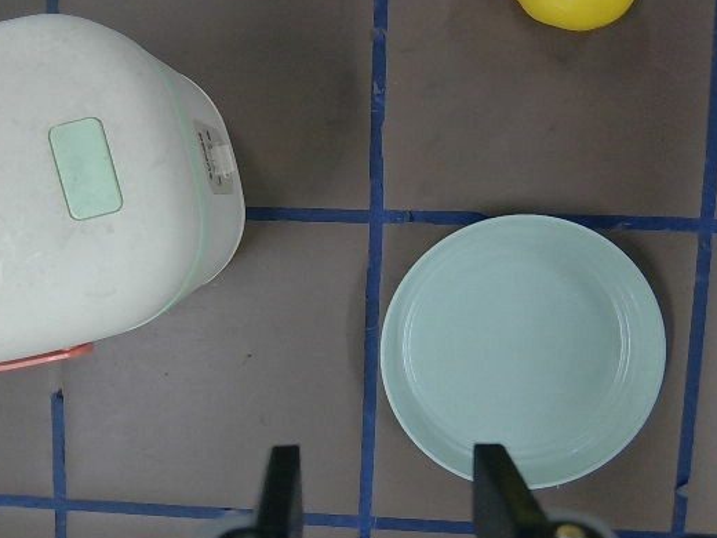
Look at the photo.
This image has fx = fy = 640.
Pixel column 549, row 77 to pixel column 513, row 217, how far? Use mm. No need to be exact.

105 mm.

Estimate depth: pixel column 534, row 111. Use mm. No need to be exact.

461 mm.

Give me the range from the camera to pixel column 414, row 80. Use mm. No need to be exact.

461 mm.

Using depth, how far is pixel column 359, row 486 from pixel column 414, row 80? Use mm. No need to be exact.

314 mm.

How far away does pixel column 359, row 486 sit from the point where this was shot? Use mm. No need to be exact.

507 mm.

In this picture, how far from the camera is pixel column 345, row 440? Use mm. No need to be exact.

502 mm.

